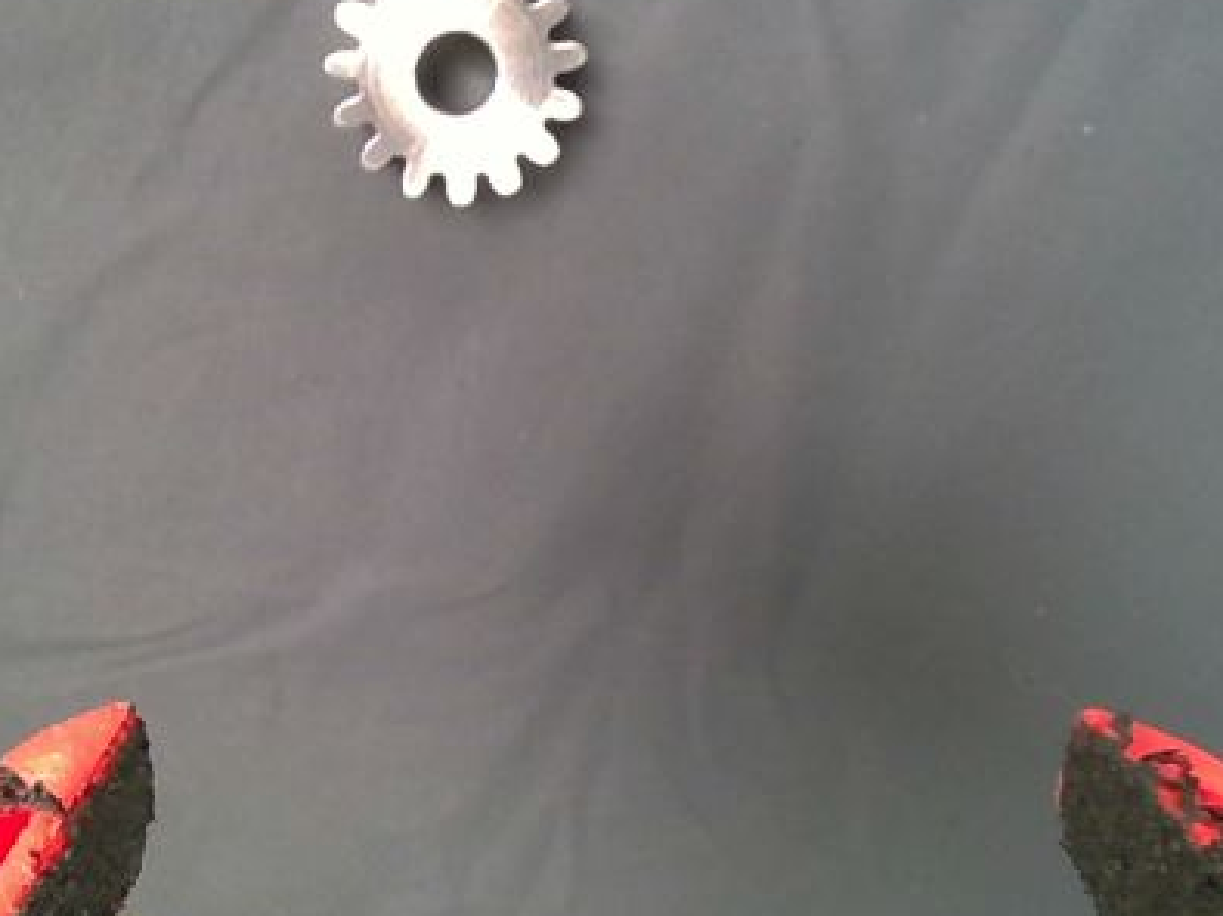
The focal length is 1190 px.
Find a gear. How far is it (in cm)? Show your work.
Location: (422, 1)
Edges: (338, 7), (551, 121)
Span in pixels = sqrt((551 - 338)^2 + (121 - 7)^2) = 242 px
Physical span: about 4.9 cm
Depth = focal length * physical span / span in pixels = 1190 * 4.9 / 242 = 24.1 cm
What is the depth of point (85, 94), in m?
0.258
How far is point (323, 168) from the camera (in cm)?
26.1
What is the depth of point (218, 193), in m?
0.264
